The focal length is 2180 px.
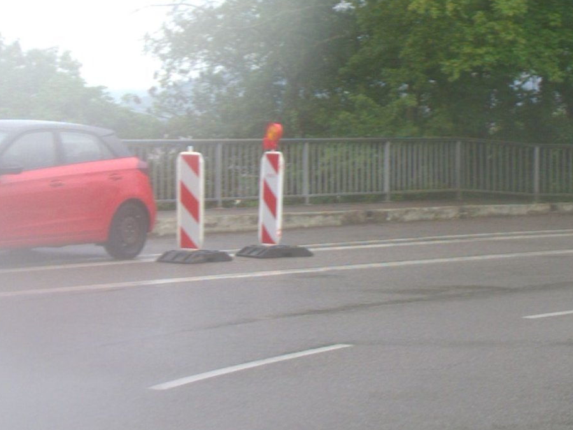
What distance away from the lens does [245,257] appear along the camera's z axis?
941 inches

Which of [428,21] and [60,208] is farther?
[428,21]

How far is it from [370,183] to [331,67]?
569 cm

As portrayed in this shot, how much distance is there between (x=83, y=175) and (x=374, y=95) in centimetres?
1782

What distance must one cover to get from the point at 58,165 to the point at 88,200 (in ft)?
2.25

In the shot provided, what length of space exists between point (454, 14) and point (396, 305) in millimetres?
15734

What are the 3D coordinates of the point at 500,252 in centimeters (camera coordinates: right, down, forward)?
(250, 43, 2577)

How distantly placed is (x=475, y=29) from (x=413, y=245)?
9.54m

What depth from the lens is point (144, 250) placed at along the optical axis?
23290mm

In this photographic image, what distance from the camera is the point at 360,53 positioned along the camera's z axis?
132ft

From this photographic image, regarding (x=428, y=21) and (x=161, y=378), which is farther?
(x=428, y=21)

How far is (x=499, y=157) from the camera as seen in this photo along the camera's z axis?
127ft

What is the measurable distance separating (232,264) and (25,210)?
7.81 feet

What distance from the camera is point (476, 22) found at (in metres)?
35.5

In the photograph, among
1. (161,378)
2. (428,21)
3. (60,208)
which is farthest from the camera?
(428,21)

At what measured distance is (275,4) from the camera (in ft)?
134

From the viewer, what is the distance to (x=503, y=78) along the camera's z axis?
36814 millimetres

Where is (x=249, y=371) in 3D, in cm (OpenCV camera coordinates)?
(-23, 96, 1361)

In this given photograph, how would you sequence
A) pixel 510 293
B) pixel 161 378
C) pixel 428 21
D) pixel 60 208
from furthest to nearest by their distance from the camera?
pixel 428 21 > pixel 60 208 > pixel 510 293 > pixel 161 378

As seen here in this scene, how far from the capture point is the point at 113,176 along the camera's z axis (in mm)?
23047

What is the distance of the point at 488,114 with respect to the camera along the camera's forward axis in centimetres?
3639

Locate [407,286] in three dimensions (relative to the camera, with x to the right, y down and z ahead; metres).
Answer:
(1.15, 0.68, 20.85)
